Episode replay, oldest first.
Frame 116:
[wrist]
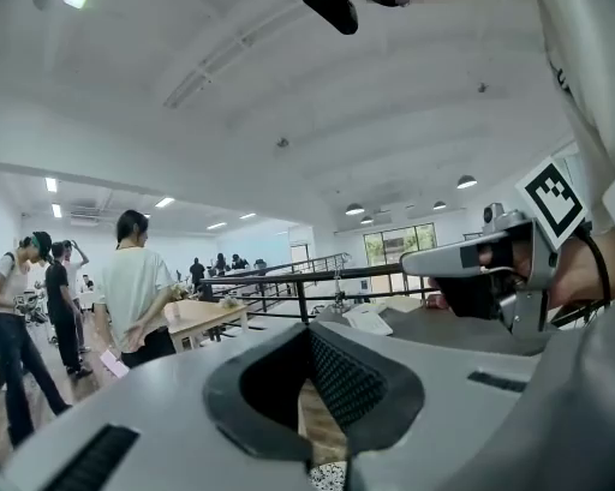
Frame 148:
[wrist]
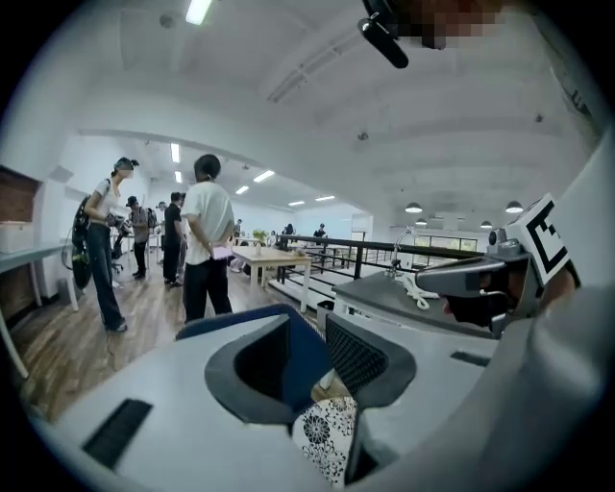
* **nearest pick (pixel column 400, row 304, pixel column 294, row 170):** pixel column 400, row 304
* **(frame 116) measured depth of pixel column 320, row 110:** 281 cm
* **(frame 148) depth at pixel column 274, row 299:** 215 cm
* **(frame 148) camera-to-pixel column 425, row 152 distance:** 289 cm
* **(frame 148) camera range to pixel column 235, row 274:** 324 cm
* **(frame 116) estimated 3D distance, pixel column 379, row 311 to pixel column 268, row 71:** 309 cm
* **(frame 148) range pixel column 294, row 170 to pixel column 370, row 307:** 278 cm
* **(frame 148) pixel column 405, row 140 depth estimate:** 274 cm
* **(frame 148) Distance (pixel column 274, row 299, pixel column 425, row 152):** 507 cm
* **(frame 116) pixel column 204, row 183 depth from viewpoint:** 250 cm
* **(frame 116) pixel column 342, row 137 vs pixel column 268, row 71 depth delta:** 182 cm
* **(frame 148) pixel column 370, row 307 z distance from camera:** 58 cm
